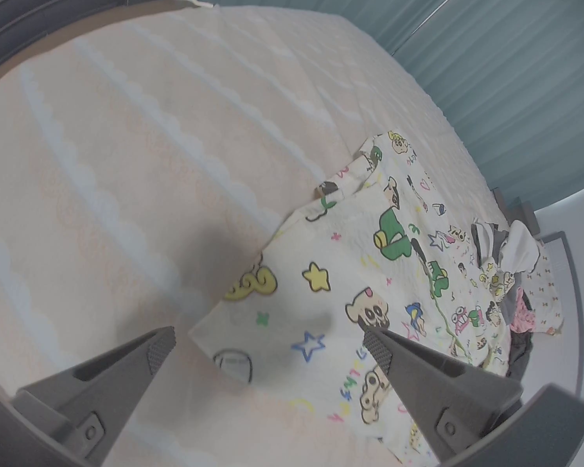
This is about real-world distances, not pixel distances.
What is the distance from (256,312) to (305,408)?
0.263 ft

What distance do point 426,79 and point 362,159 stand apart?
132.4cm

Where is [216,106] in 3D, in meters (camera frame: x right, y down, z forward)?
(-0.068, -0.118, 0.160)

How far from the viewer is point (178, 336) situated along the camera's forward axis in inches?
3.80

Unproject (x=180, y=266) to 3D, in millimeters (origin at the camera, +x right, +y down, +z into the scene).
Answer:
(-66, 20, 110)

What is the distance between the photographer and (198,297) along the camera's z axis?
10.9cm

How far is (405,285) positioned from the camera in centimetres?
18.3

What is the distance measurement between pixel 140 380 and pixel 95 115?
0.613 ft

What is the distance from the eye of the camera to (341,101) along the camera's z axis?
27.1cm

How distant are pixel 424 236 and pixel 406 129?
0.909 ft

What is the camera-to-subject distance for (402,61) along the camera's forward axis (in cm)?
89.8

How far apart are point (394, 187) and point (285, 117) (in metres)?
0.157

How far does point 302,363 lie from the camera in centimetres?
12.5

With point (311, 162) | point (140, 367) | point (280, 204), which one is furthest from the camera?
point (311, 162)

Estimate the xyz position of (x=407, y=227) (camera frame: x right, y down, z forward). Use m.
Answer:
(0.137, -0.007, 0.224)

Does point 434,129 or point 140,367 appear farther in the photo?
point 434,129

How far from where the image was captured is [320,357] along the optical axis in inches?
5.20

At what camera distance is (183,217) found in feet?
0.393

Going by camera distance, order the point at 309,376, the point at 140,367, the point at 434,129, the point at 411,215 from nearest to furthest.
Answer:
the point at 140,367 → the point at 309,376 → the point at 411,215 → the point at 434,129

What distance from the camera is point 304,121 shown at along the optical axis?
210mm

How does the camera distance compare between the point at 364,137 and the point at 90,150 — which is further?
the point at 364,137

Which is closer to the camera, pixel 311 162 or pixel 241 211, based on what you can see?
pixel 241 211

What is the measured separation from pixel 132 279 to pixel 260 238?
0.087m
